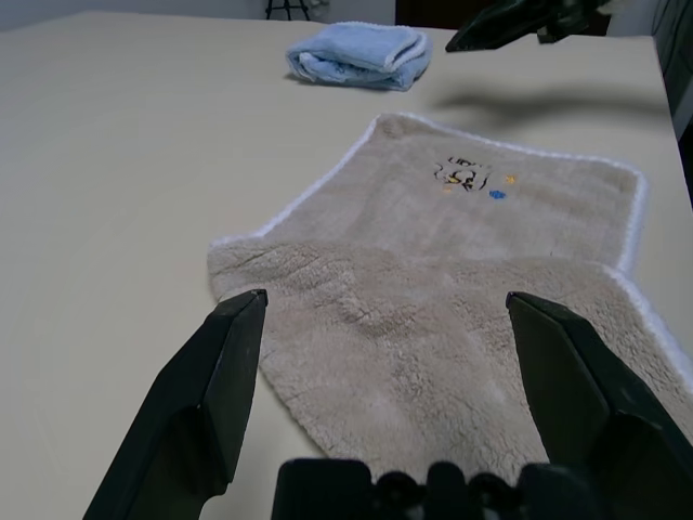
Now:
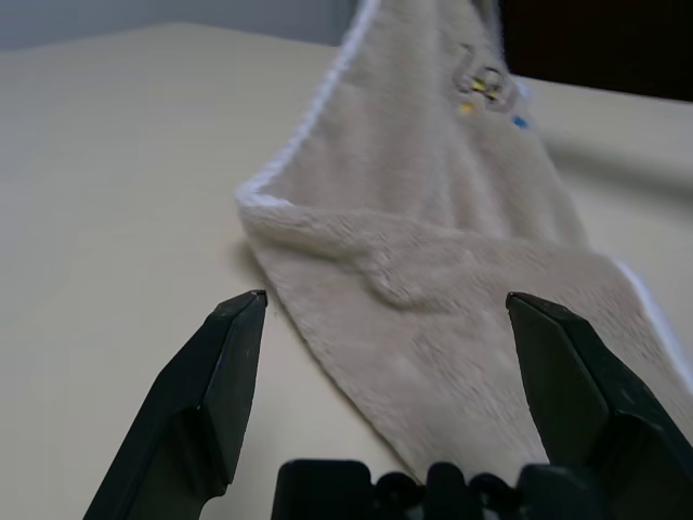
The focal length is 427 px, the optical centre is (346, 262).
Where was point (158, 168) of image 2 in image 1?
[80, 142]
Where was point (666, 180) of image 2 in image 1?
[569, 92]
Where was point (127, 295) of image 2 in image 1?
[70, 261]
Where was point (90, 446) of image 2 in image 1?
[58, 393]
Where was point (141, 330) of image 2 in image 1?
[90, 289]
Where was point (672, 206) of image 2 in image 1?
[575, 114]
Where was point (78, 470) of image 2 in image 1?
[50, 414]
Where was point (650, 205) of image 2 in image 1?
[555, 115]
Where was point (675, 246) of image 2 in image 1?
[577, 147]
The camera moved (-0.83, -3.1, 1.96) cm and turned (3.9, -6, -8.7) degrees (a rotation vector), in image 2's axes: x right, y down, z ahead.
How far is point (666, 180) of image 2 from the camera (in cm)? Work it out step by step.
Match in image 1: (569, 92)
Lens distortion: small
Without the rotation = (569, 92) rotated by (-3.9, 6, 8.7) degrees = (646, 155)
Parallax in y = 155 - 180 = -25 px
Pixels from centre = 155 - 262 = -107 px
Depth = (focal length × move down - pixels from centre × move ahead) / parallax = (427 × (-3.1) - (-107) × 1.96) / (-25) = (-1323.7 - (-209.72)) / (-25) = -1113.98 / (-25) = 44.6 cm
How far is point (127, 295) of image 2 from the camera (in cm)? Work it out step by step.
Match in image 1: (70, 261)
Lens distortion: small
Without the rotation = (70, 261) rotated by (-3.9, 6, 8.7) degrees = (131, 253)
Parallax in y = 253 - 295 = -42 px
Pixels from centre = 253 - 262 = -9 px
Depth = (focal length × move down - pixels from centre × move ahead) / parallax = (427 × (-3.1) - (-9) × 1.96) / (-42) = (-1323.7 - (-17.64)) / (-42) = -1306.06 / (-42) = 31.1 cm
